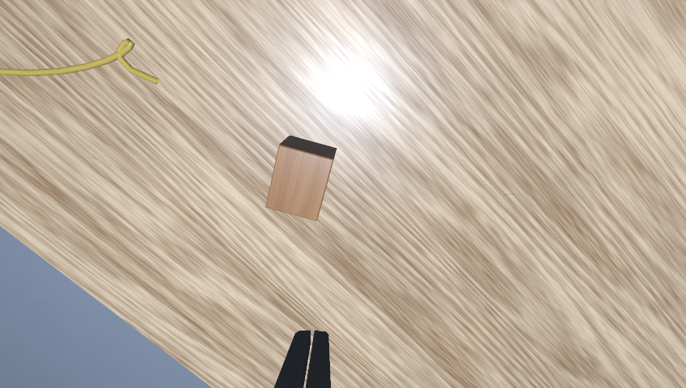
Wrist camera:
Prompt: What distance is the block at 300,177 from the robot's fingertips? Roughly is fine. Reply in plain English.
Response: Distance is 12 cm.

Prompt: How far is the surface at 180,35 from where the fingertips are? Roughly is fine. Reply in plain English.
Response: About 20 cm.

Prompt: gripper pushed 25 cm where it points... still short of the surface at 438,25? True or false?
Response: False.

Prompt: To aim at the surface at 483,185, where should the TCP go, across and up or down? Roughly is fine. Reply in plain English.
Response: Translate 10 cm right and 0 cm up.

Prompt: What horizontal-and-vertical displacement aligns the gripper with the surface at 438,25? Roughly is fine. Reply in plain English.
Response: About 6 cm right and 10 cm up.

Prompt: I need the approach-axis distance from the fingertips to the surface at 483,185. Roughly is fine. Reply in plain English.
Response: Close to 15 cm.

